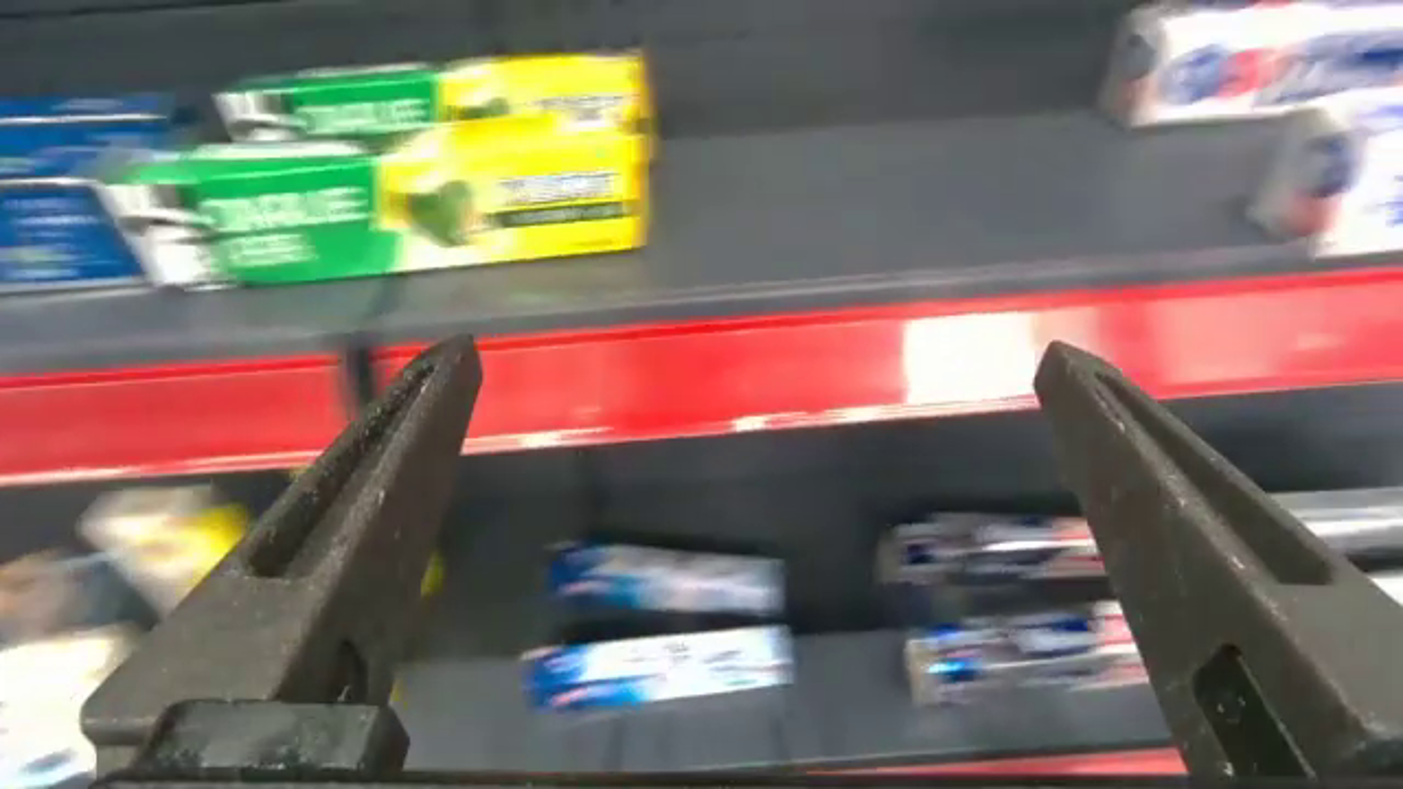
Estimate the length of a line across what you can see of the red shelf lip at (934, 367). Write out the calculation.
Real size ~ 4.1 cm
Endpoints: (929, 303), (938, 415)
Size in the image = sqrt((938 - 929)**2 + (415 - 303)**2) = 112 px
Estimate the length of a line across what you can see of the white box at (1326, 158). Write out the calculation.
Real size ~ 5.3 cm
Endpoints: (1326, 99), (1326, 255)
Size in the image = 255 - 99 = 156 px
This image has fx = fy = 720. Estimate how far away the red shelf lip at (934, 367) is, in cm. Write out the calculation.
Distance = focal length * real size / size in the image = 720 * 4.1 / 112 = 26.4 cm
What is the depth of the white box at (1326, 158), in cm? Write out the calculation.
Distance = focal length * real size / size in the image = 720 * 5.3 / 156 = 24.5 cm
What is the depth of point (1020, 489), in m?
0.68
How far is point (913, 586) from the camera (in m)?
0.62
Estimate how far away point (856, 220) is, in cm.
30.0
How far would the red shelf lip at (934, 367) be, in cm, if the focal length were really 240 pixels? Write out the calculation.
Distance = focal length * real size / size in the image = 240 * 4.1 / 112 = 8.8 cm
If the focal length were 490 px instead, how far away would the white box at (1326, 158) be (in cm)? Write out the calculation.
Distance = focal length * real size / size in the image = 490 * 5.3 / 156 = 16.6 cm
